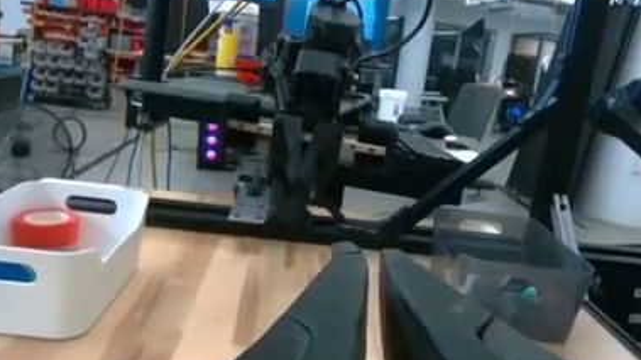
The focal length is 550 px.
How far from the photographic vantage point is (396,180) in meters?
0.76

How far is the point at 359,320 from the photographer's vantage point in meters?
0.08

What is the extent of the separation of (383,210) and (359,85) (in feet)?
0.56

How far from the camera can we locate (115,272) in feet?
1.37

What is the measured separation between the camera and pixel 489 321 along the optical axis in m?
0.07

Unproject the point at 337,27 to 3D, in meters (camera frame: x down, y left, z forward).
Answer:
(-0.148, -0.017, 0.533)

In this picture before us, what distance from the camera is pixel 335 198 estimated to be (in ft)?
2.22

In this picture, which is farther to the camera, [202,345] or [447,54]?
[447,54]

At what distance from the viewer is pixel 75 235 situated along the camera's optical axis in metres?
0.46

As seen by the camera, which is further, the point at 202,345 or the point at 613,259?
the point at 613,259

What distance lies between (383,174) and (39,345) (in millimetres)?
494

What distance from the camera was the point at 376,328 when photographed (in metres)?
0.43

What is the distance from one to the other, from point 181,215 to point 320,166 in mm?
156

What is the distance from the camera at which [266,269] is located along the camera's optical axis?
49.9 centimetres

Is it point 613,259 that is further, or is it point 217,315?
point 613,259

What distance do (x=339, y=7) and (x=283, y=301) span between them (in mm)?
288

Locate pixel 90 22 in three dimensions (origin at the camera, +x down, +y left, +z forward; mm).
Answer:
(-988, 1445, 3424)

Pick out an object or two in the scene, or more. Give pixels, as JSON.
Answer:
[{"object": "thin slit", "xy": [372, 281]}]
